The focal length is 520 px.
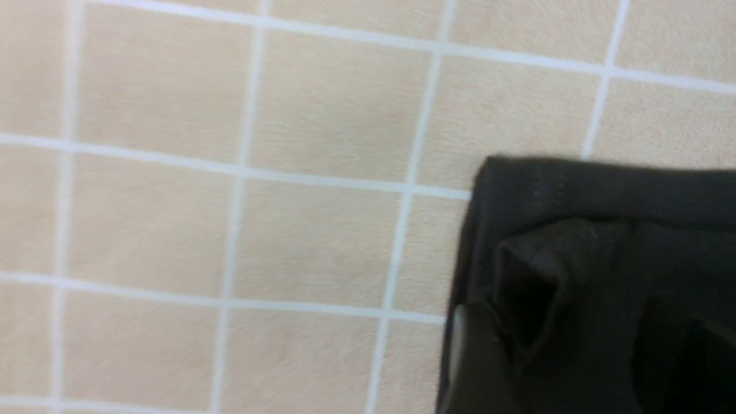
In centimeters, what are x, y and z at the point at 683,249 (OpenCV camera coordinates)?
(9.0, 1.0, 14.9)

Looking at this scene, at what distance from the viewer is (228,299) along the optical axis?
15.0 centimetres

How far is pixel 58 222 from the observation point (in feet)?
0.464

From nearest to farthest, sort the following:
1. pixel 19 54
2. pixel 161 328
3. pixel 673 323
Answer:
pixel 673 323 < pixel 19 54 < pixel 161 328

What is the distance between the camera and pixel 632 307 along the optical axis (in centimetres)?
15.3

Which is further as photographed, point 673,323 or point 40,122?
point 40,122

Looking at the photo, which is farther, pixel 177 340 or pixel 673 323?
pixel 177 340

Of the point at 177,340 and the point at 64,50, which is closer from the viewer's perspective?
the point at 64,50

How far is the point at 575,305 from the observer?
0.150 meters

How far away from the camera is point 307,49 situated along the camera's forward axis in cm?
13.4

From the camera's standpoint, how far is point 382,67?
0.136 metres

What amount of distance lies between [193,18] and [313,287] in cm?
7.9

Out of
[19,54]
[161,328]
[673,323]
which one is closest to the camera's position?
[673,323]

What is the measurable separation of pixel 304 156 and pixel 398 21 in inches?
1.68

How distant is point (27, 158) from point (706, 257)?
0.189 meters

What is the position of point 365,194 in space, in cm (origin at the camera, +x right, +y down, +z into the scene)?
(-0.1, -0.5, 14.5)

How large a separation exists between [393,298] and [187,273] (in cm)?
6.0

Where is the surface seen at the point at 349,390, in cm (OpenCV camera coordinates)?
(-0.6, 5.5, 16.1)

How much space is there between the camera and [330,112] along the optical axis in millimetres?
138

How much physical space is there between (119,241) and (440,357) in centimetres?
9.9

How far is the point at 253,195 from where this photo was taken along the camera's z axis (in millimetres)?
143

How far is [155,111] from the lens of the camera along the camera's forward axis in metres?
0.136

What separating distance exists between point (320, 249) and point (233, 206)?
0.089 ft
